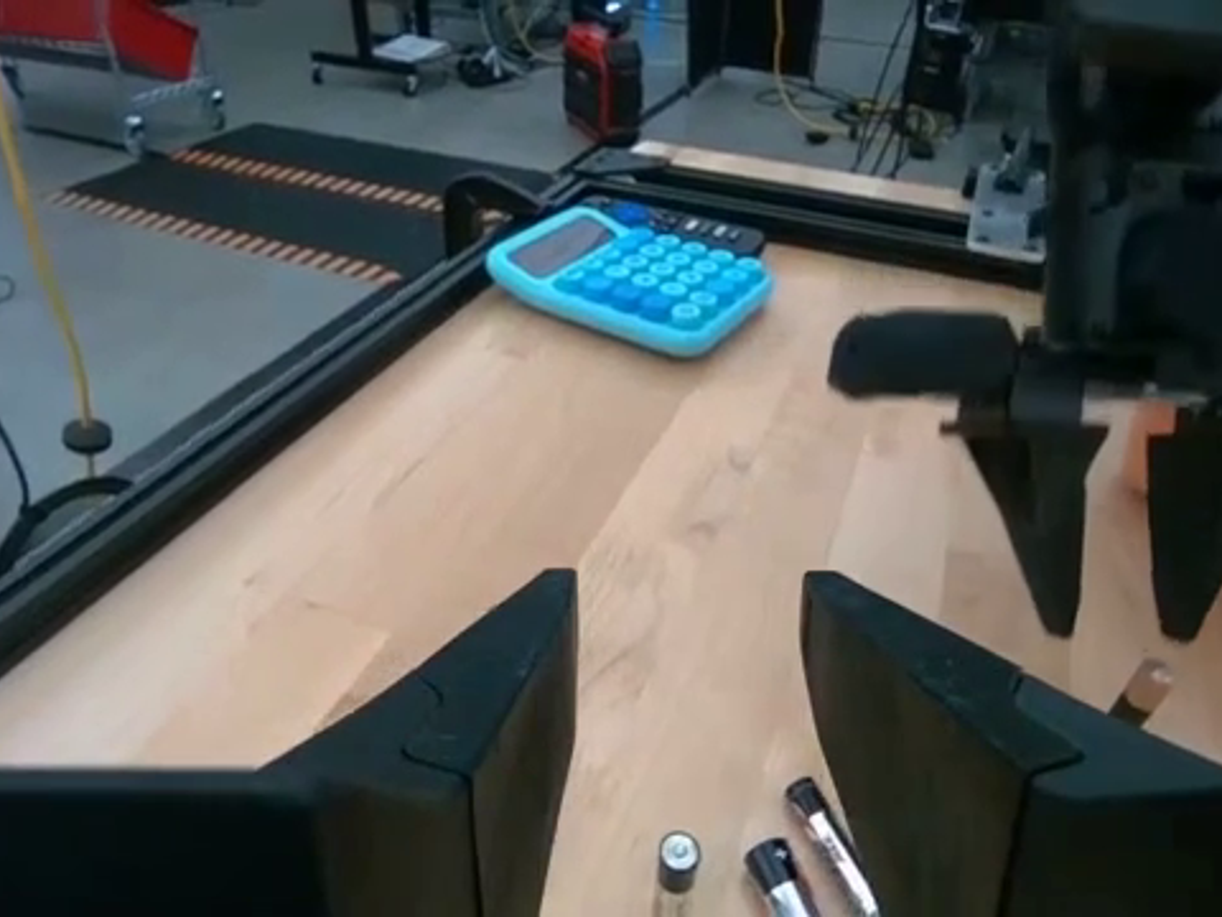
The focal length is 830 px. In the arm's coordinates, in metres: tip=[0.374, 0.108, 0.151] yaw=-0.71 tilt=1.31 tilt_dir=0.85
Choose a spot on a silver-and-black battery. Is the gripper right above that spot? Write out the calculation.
Silver-and-black battery: at (678, 849)
Spot straight below the gripper: below the image
Error right in the image ≈ 0.005 m
Error up in the image ≈ 0.033 m
Image right, in the arm's axes = (cos(yaw), sin(yaw)) = (cos(-0.71), sin(-0.71)) = (0.758, -0.652)
Image up, in the arm's axes = (-sin(yaw), cos(yaw)) = (0.652, 0.758)
Move = error right × image right + error up × image up = 0.005 × (0.758, -0.652) + 0.033 × (0.652, 0.758) = (0.025, 0.022) m
Goal = tip + move = (0.374, 0.108) + (0.025, 0.022) = (0.399, 0.130) m
Distance to move = √(0.025² + 0.022²) = 0.033 m
Lined up (within 0.02 m)? 0.033 ≥ 0.02, so no
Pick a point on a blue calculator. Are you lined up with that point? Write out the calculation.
Blue calculator: at (655, 289)
Spot straight below the gripper: below the image
Error right in the image ≈ 0.009 m
Error up in the image ≈ 0.376 m
Image right, in the arm's axes = (cos(yaw), sin(yaw)) = (cos(-0.71), sin(-0.71)) = (0.758, -0.652)
Image up, in the arm's axes = (-sin(yaw), cos(yaw)) = (0.652, 0.758)
Move = error right × image right + error up × image up = 0.009 × (0.758, -0.652) + 0.376 × (0.652, 0.758) = (0.252, 0.279) m
Goal = tip + move = (0.374, 0.108) + (0.252, 0.279) = (0.626, 0.387) m
Distance to move = √(0.252² + 0.279²) = 0.376 m
Lined up (within 0.02 m)? 0.376 ≥ 0.02, so no
